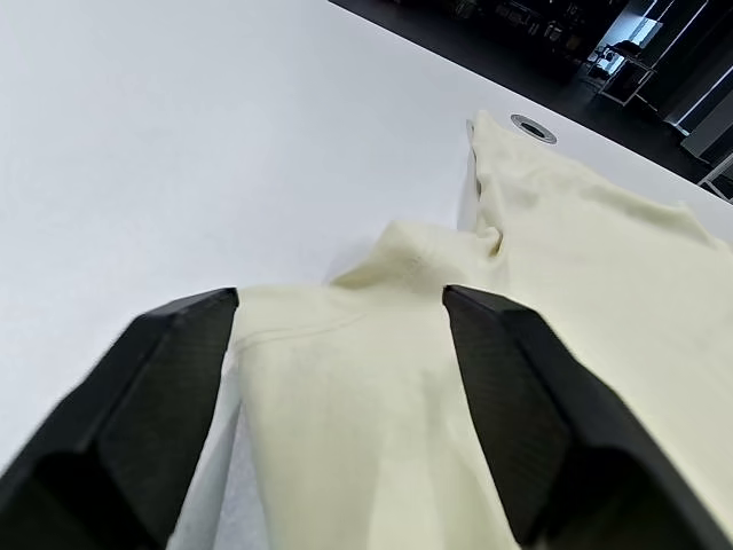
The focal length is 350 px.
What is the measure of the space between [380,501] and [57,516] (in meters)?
0.087

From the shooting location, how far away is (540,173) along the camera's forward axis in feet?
1.038

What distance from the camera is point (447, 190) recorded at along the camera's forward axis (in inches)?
11.77

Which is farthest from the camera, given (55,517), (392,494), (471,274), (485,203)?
(485,203)

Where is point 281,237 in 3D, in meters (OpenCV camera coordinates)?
(-0.047, -0.029, 0.197)

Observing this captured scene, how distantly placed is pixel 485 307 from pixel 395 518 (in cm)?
8.1

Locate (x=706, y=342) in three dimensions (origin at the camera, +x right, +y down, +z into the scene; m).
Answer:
(0.280, 0.044, 0.281)

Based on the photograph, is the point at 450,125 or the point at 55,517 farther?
the point at 450,125

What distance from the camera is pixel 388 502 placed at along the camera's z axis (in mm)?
112

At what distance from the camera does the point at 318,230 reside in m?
0.211

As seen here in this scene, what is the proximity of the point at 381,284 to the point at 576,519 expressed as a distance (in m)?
0.114

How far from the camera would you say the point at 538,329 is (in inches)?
2.66

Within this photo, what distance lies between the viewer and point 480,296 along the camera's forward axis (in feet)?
0.287

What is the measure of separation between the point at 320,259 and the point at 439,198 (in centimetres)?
14.1

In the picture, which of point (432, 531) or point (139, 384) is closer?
point (139, 384)

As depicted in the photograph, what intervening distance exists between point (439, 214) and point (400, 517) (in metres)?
0.219

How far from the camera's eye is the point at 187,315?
0.073 metres

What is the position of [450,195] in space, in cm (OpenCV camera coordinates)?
(7.5, -8.0, 29.7)

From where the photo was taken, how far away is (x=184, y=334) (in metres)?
0.073

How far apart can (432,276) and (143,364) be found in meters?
0.144

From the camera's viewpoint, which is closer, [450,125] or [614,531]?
[614,531]

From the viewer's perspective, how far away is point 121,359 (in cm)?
6.1

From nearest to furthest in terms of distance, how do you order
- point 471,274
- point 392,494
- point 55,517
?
point 55,517 < point 392,494 < point 471,274
